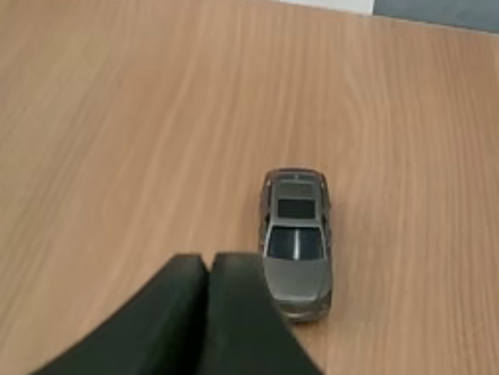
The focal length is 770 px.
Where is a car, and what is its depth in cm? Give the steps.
Position in the image: (292, 192)
Edge pixels: (261, 245), (330, 243)
Apparent span = √((330 - 261)² + (245 - 243)²) = 69 px
Real span ≈ 2.4 cm
Depth = focal length · real span / apparent span = 770 · 2.4 / 69 = 26.8 cm
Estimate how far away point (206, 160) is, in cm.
32.8
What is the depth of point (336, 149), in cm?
34.5
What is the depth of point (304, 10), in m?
0.442
